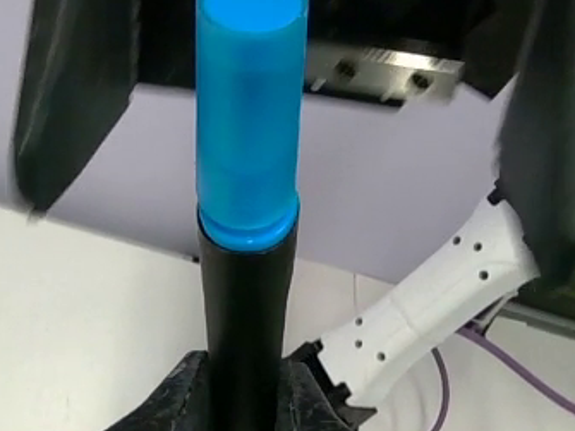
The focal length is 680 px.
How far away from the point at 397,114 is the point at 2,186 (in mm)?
469

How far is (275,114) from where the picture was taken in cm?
9.9

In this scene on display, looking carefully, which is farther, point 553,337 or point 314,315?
point 553,337

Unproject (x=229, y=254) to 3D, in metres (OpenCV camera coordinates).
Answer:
(-0.010, 0.007, 0.111)

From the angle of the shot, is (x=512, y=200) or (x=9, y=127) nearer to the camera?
(x=512, y=200)

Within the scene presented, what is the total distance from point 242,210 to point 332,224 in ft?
2.399

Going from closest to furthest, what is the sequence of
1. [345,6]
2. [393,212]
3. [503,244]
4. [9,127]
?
[345,6]
[503,244]
[9,127]
[393,212]

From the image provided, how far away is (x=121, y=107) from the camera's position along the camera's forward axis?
162 millimetres

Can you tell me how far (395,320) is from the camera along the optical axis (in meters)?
0.527

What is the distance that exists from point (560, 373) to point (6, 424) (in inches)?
27.58

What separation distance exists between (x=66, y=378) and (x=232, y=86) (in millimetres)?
603

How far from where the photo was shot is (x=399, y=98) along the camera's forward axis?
193mm

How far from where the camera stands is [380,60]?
0.607 ft

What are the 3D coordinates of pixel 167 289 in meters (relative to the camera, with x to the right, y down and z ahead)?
(-0.138, 0.085, 0.770)

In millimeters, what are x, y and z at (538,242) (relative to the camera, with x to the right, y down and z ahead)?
(44, 5, 120)

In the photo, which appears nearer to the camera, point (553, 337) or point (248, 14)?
point (248, 14)

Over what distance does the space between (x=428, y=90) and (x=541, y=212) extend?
0.254 ft

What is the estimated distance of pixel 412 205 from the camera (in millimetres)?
815

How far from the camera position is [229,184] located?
10.3 cm

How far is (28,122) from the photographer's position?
11.3 centimetres

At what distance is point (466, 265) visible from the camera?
504 mm

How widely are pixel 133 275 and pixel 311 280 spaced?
0.225 meters

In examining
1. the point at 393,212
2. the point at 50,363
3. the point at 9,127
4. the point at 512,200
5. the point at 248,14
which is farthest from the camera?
the point at 393,212
